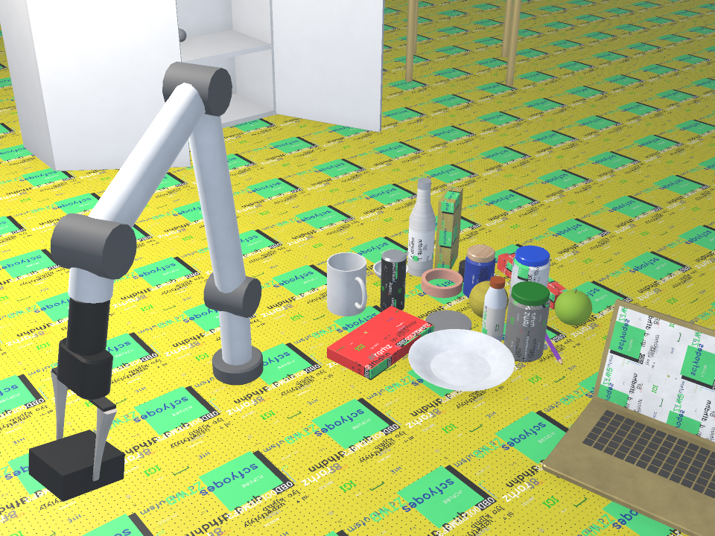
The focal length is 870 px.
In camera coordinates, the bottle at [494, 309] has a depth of 1.8 m.
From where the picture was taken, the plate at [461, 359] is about 1.7 m away.
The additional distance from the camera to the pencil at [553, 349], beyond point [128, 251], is 0.6 m.
